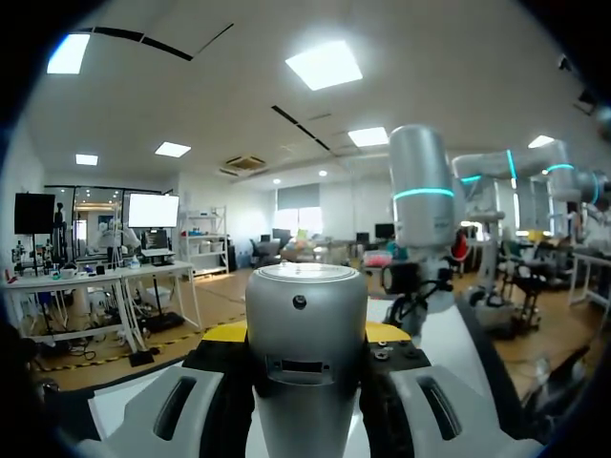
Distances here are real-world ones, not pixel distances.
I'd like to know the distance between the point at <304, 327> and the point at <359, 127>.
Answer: 10.8 feet
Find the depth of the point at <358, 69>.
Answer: 4.7 feet
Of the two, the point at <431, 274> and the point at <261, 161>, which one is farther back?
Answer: the point at <261, 161>
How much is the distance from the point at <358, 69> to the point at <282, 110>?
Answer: 3.9 feet
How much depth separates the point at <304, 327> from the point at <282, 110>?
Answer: 7.2 feet
